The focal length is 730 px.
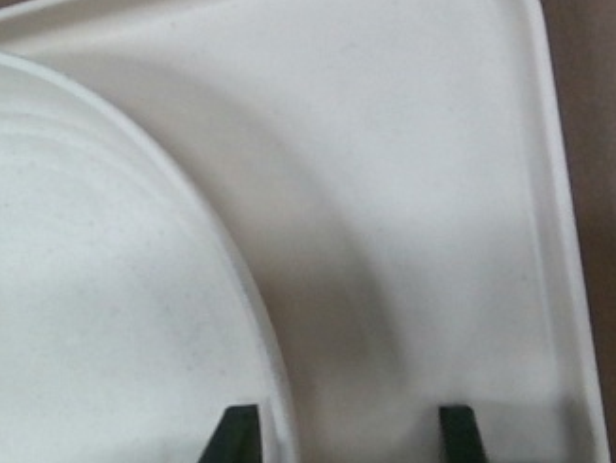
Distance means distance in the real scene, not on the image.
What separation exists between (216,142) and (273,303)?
0.133 ft

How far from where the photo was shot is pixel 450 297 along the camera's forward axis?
0.509 feet

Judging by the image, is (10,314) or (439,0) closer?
(439,0)

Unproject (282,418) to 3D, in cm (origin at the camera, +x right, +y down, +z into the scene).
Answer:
(-0.5, 4.1, 16.5)

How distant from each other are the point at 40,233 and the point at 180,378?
55 mm

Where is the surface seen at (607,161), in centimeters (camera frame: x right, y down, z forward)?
(6.1, -1.4, 14.2)

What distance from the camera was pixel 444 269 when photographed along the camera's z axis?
0.15 metres

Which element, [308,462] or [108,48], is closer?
[308,462]

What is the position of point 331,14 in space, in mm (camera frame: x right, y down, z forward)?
(5, -50, 164)

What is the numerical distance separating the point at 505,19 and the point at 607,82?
0.081 ft

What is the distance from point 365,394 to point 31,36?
128 mm

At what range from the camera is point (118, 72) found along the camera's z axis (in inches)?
7.48

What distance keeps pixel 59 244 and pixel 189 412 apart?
0.06 meters

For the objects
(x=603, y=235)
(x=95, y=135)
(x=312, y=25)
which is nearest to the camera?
(x=603, y=235)

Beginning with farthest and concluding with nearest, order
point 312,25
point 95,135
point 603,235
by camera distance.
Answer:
point 95,135 → point 312,25 → point 603,235

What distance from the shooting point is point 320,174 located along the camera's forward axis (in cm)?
16.7

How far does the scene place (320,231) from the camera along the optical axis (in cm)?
16.8

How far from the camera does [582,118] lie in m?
0.14

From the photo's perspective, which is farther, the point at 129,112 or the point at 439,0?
the point at 129,112

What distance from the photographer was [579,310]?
0.14 meters

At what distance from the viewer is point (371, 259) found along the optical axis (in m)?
0.16

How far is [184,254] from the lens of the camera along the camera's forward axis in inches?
7.13

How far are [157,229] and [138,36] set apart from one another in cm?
4.9
